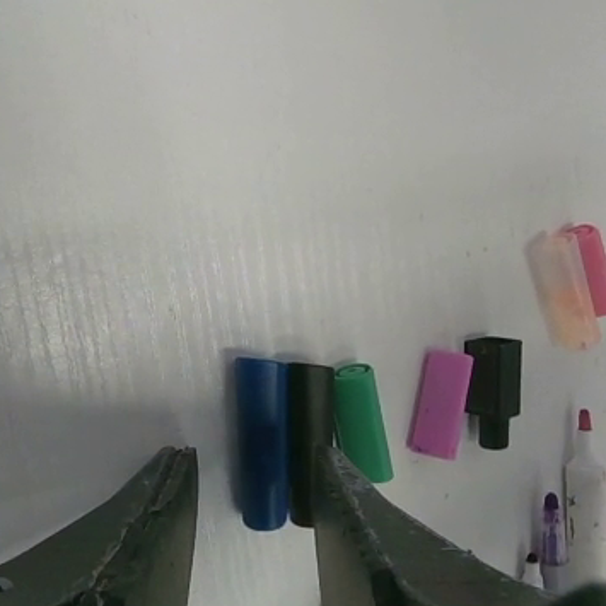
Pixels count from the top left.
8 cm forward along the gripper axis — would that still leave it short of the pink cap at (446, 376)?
No
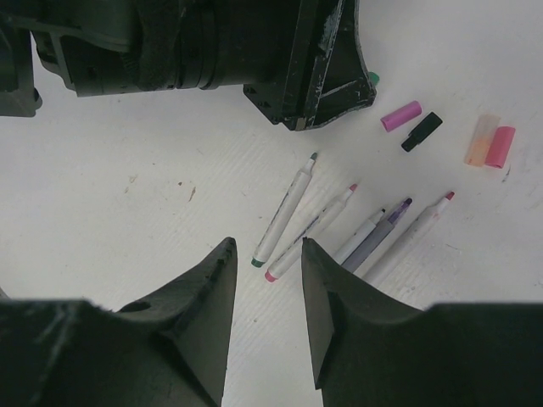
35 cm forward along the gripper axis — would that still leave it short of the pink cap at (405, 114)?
No
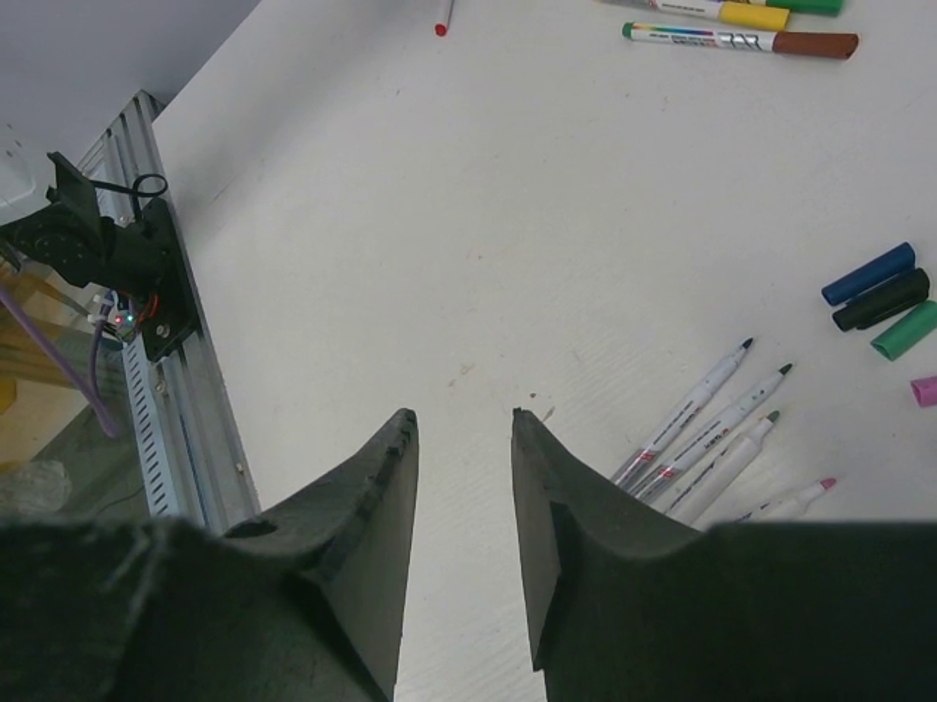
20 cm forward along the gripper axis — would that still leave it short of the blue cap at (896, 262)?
No
